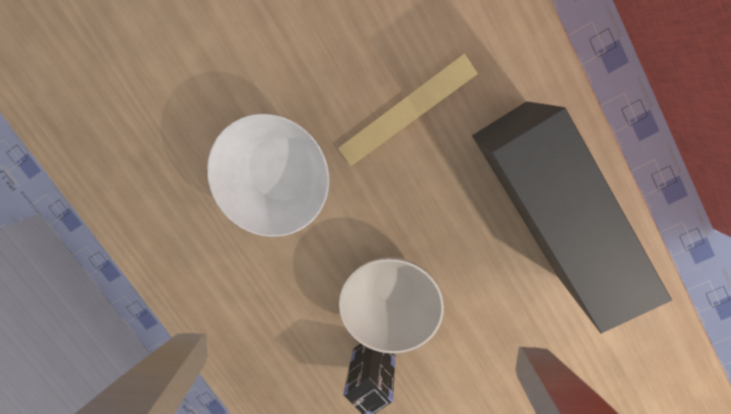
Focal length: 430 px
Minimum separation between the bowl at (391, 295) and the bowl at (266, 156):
6.3 centimetres
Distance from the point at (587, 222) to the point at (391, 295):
21.8 centimetres
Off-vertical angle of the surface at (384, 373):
0°
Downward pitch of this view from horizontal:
73°
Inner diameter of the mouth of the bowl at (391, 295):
9.7 centimetres
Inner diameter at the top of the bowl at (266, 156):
11.3 centimetres
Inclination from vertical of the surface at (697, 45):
0°
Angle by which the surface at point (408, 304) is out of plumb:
40°
